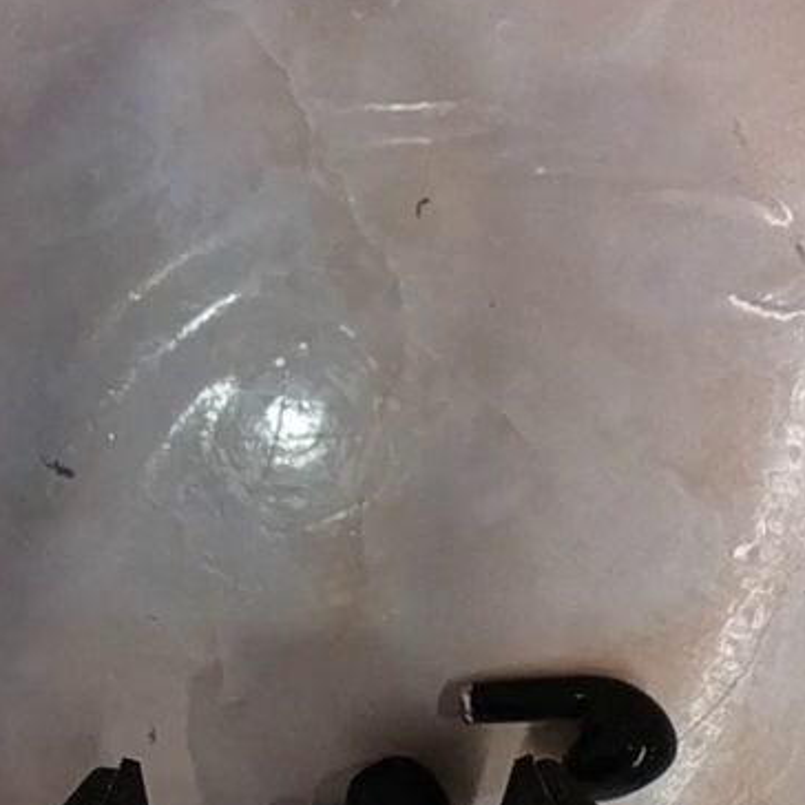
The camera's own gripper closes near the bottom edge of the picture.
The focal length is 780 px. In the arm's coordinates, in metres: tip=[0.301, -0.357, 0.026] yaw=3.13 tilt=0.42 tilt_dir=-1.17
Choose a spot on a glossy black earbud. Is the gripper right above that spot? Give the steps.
Glossy black earbud: at (624, 750)
Going straight down, the gripper lands at: (343, 740)
Gap right in the image ≈ 0.042 m
Gap up in the image ≈ -0.001 m
Image right, in the arm's axes = (cos(yaw), sin(yaw)) = (cos(3.13), sin(3.13)) = (-1.000, 0.012)
Image up, in the arm's axes = (-sin(yaw), cos(yaw)) = (-0.012, -1.000)
Move = gap right · image right + gap up · image up = 0.042 · (-1.000, 0.012) + (-0.001) · (-0.012, -1.000) = (-0.042, 0.002) m
Goal = tip + move = (0.301, -0.357) + (-0.042, 0.002) = (0.259, -0.355) m
Distance to move = √((-0.042)² + 0.002²) = 0.042 m
Lined up (within 0.02 m)? 0.042 ≥ 0.02, so no
